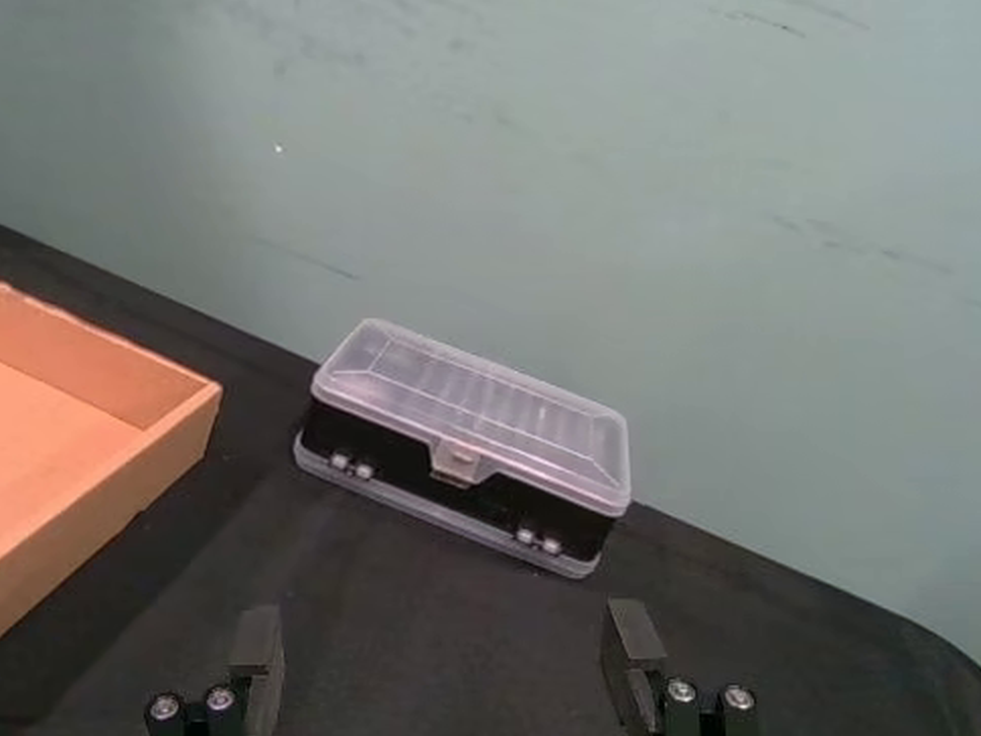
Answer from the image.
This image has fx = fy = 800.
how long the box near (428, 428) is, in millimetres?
approx. 152mm
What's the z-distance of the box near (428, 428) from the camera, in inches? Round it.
approx. 14in
